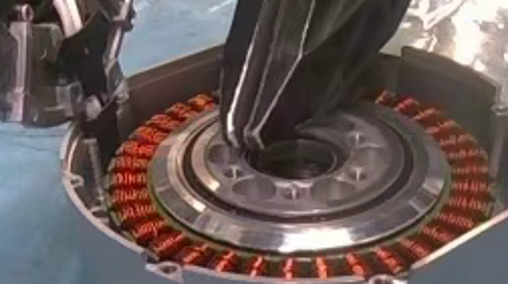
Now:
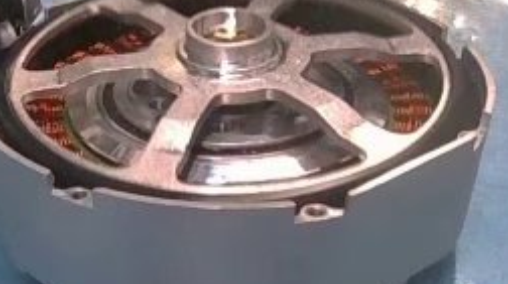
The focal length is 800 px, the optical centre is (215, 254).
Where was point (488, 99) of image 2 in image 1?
out of view
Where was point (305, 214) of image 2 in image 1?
out of view
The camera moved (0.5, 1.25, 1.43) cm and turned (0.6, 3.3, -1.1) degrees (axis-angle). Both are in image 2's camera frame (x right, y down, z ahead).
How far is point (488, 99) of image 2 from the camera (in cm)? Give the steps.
Same point in image 1: out of view, so can't triangulate
Depth by eye ≈ 13.5 cm
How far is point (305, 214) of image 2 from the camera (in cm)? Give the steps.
Same point in image 1: out of view, so can't triangulate
Depth by eye ≈ 11.3 cm
